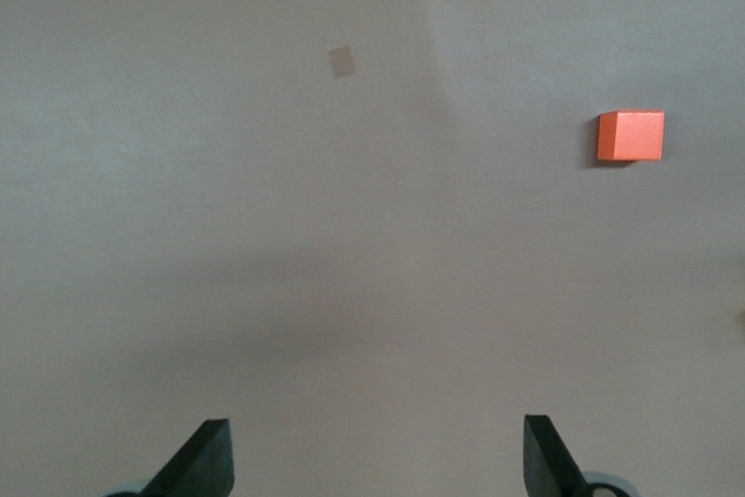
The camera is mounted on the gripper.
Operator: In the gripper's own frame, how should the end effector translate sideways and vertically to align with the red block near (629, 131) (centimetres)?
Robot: Right by 22.8 cm, then up by 14.0 cm
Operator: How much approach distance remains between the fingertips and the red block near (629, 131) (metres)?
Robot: Roughly 0.342 m
